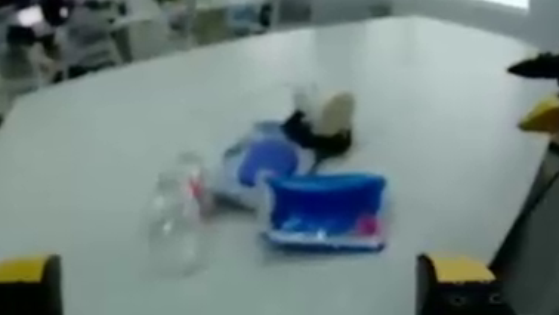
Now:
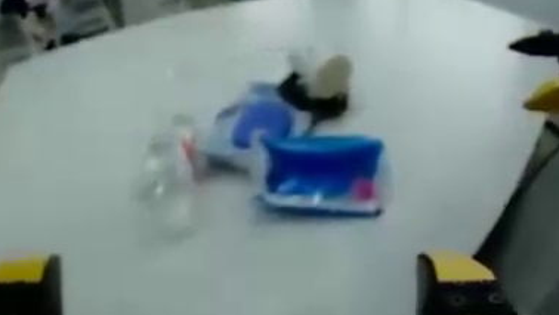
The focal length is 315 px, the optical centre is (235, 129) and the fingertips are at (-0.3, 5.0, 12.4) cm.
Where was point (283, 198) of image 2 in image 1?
[287, 235]
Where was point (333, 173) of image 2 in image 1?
[337, 210]
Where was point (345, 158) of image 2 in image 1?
[349, 196]
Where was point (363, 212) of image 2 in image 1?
[366, 247]
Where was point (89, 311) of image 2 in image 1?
out of view
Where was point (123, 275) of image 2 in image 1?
[130, 307]
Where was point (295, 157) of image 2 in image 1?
[299, 195]
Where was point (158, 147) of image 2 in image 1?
[166, 185]
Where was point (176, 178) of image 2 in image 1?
[183, 216]
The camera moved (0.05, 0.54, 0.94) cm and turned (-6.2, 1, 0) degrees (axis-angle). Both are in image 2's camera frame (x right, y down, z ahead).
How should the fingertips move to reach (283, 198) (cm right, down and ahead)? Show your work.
Same point in image 1: (287, 235)
Lens distortion: small
With the camera's turn undone = (287, 235) rotated by (6.2, -1, 0) degrees = (280, 198)
Parallax in x = 280 - 283 = -3 px, too small to triangulate
Depth ≈ 28.9 cm
Right of the camera ≈ 4.5 cm
Down from the camera ≈ 6.5 cm
From the fingertips = (right, down, depth) - fingertips = (4.5, 6.5, 28.9) - (-0.3, 5.0, 12.4) = (4.8, 1.5, 16.5) cm
Is that point where the fingertips would close? no
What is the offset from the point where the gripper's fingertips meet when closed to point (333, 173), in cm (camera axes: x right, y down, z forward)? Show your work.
Same point in image 1: (337, 210)
Lens distortion: small
With the camera's turn undone = (337, 210) rotated by (6.2, -1, 0) degrees = (329, 174)
Parallax in x = 329 - 333 = -4 px, too small to triangulate
Depth ≈ 30.4 cm
Right of the camera ≈ 9.9 cm
Down from the camera ≈ 4.5 cm
From the fingertips = (right, down, depth) - fingertips = (9.9, 4.5, 30.4) - (-0.3, 5.0, 12.4) = (10.2, -0.5, 18.0) cm
Is that point where the fingertips would close? no
